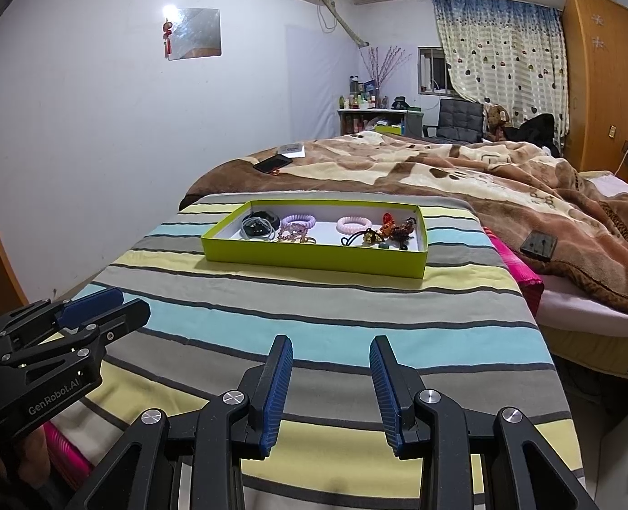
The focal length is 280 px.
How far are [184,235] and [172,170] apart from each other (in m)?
1.339

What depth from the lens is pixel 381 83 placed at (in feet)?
8.276

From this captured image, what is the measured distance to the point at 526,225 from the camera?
0.564 m

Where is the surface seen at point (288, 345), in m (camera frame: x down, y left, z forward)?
(0.038, 0.011, 0.112)

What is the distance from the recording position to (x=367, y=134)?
1643 millimetres

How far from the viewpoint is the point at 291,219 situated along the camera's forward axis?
1.463 feet

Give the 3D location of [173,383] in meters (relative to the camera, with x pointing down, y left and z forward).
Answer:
(0.098, 0.112, 0.183)

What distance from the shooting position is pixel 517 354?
0.178 m

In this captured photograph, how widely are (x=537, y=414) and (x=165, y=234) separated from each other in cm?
56.4

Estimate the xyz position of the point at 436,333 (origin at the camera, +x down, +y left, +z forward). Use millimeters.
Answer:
(67, -105, 216)

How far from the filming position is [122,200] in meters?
1.303

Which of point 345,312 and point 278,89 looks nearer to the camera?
point 345,312

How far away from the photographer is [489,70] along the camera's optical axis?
176.4cm

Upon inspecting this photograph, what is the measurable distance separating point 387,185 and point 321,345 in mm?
676

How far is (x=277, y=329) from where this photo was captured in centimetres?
24.0

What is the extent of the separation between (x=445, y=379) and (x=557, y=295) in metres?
0.437

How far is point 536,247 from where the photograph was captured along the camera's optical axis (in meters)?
0.472

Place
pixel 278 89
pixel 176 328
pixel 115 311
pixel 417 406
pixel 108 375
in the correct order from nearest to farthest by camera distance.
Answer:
pixel 417 406 → pixel 115 311 → pixel 108 375 → pixel 176 328 → pixel 278 89

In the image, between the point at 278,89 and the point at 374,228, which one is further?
the point at 278,89

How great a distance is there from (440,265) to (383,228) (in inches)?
3.99

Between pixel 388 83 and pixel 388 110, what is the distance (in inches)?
19.98

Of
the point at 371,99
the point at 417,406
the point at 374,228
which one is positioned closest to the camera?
the point at 417,406

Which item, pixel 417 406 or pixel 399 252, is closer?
pixel 417 406
